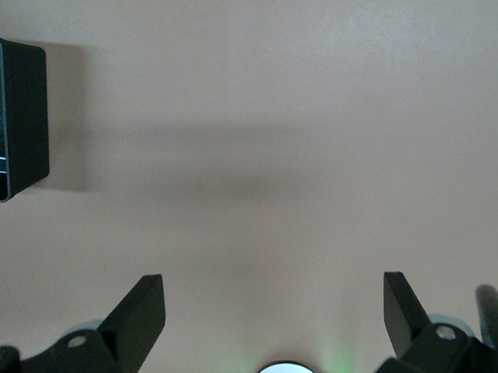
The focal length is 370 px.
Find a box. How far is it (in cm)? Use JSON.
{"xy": [16, 118], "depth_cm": 54.0}
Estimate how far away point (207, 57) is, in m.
0.61
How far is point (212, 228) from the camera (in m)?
0.67
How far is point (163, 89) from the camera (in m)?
0.62
